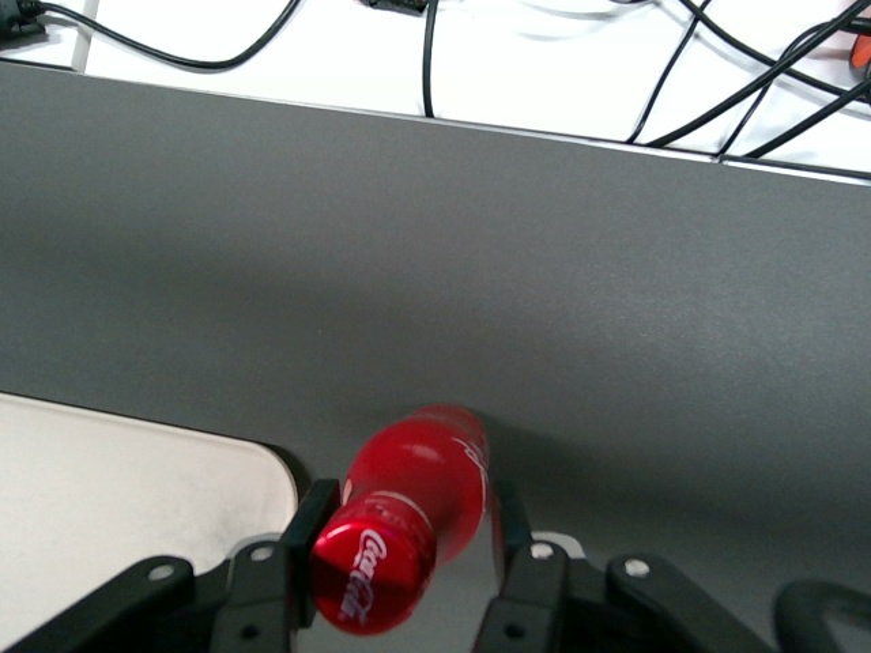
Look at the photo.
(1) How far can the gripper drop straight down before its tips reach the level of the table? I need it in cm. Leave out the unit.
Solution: 14.2
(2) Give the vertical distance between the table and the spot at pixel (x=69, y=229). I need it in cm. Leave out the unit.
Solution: 0.0
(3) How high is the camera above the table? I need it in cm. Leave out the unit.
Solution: 29.9
